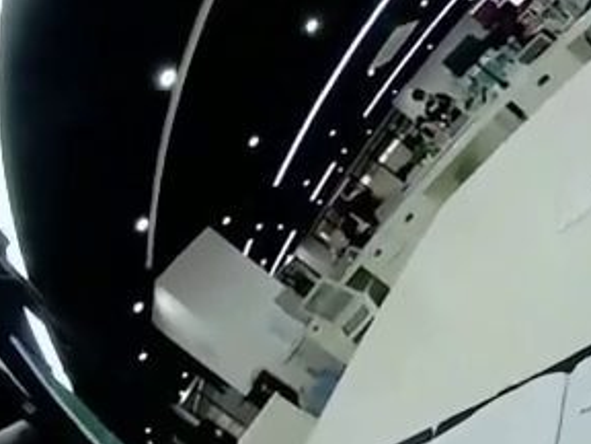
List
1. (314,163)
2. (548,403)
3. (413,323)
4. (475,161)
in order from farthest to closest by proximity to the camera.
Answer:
(314,163), (475,161), (413,323), (548,403)

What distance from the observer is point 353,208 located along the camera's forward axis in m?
5.229

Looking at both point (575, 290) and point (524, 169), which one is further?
point (524, 169)

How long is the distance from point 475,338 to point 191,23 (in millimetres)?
3101

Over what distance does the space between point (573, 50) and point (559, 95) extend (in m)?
1.439

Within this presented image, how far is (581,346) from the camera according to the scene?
0.143 m

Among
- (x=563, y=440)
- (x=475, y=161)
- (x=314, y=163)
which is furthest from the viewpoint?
(x=314, y=163)

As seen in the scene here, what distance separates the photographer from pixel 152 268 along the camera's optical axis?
486.2 centimetres

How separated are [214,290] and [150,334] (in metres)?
1.309

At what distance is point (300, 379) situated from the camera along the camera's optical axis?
407.3 cm

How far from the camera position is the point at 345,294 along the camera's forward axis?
3.170 meters

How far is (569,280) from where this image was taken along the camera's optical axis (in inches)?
7.58

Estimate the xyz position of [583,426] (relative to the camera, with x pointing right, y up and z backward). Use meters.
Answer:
(0.087, -0.062, -0.101)

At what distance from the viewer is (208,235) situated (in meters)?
5.210

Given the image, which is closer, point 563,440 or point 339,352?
point 563,440

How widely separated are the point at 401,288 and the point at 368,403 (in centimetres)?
32.9

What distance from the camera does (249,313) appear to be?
453.7 cm

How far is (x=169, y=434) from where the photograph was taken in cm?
53.9

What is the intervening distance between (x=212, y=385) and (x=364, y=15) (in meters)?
4.640

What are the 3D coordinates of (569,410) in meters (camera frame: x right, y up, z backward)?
(0.090, -0.062, -0.113)

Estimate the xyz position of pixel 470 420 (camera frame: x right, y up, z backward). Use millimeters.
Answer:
(82, -95, -180)

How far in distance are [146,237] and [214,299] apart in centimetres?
100.2

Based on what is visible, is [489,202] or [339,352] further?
[339,352]
